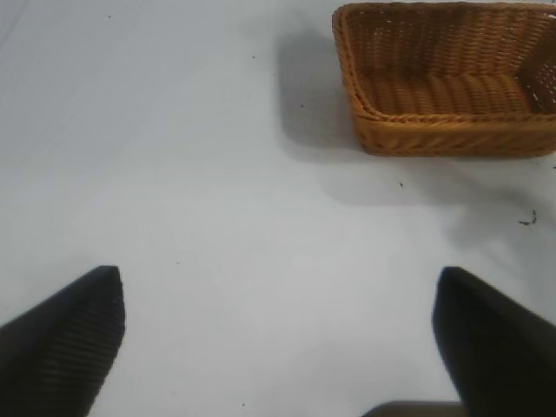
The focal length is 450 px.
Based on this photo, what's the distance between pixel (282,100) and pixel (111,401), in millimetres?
roughly 319 mm

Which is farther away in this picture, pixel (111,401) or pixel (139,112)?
pixel (139,112)

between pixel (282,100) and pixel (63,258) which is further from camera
pixel (282,100)

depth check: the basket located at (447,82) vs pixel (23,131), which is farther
the basket located at (447,82)

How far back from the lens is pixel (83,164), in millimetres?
roughly 408 mm

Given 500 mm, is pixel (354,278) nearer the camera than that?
yes

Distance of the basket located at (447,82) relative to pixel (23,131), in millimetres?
roughly 442 mm

